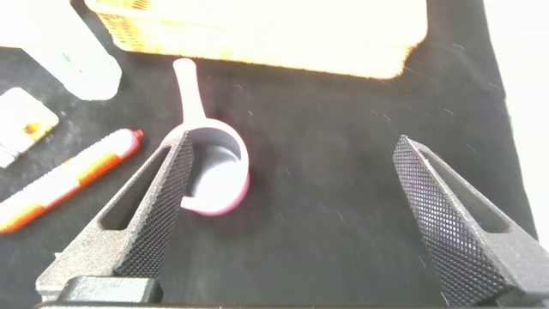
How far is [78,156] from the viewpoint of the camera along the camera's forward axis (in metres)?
0.303

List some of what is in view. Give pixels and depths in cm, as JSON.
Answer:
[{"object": "pink saucepan", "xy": [210, 163], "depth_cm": 32.5}]

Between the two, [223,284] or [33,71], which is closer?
[223,284]

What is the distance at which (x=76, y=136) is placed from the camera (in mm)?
338

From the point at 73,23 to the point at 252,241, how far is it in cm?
29.3

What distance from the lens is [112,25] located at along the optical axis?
0.342 m

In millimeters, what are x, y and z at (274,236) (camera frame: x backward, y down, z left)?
(-295, 84, -1)

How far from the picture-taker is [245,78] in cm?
36.8

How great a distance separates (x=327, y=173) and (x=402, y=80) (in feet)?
0.551

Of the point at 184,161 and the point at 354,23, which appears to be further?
the point at 354,23

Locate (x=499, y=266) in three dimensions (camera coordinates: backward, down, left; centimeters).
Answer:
(-7.1, 2.8, -5.8)

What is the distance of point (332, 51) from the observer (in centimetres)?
33.7

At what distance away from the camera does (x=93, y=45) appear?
12.34 inches

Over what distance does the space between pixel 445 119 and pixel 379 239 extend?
0.175 m

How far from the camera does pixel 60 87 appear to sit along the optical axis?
36.6cm

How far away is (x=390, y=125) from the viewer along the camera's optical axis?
1.120 feet

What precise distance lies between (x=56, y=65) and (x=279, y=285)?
329mm
